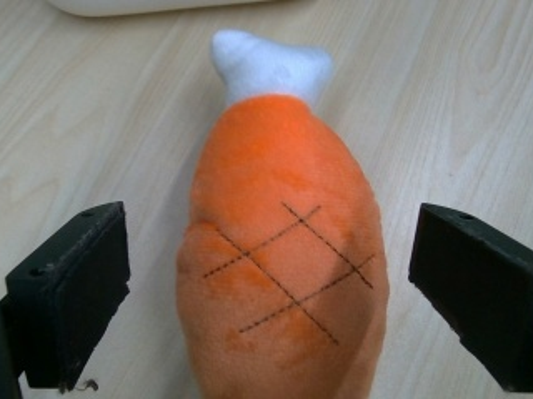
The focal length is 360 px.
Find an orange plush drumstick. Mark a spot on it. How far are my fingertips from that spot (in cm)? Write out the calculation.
Where the fingertips would meet: at (269, 223), depth ≈ 11.4 cm
Orange plush drumstick: at (283, 278), depth ≈ 10.5 cm
Forward = object depth - fingertip depth = 10.5 - 11.4 = -0.9 cm
Right of the fingertips ≈ 0.4 cm
Down from the fingertips ≈ 1.6 cm
Total distance = √(forward² + right² + down²) = √((-0.9)² + 0.4² + 1.6²) = 1.9 cm
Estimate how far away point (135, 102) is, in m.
0.183
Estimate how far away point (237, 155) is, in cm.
12.0
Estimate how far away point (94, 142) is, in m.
0.177
